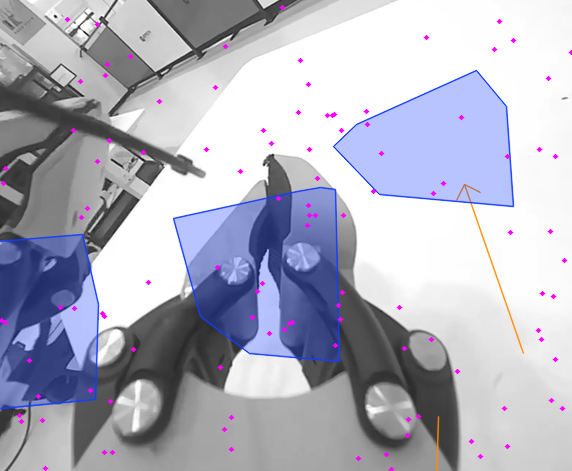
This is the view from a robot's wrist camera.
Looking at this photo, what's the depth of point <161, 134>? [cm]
293.1
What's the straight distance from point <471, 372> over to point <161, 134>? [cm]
319.1
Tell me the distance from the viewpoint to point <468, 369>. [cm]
17.7
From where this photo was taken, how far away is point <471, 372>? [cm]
17.6
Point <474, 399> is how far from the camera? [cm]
17.0
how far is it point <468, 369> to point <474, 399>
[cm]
1.3
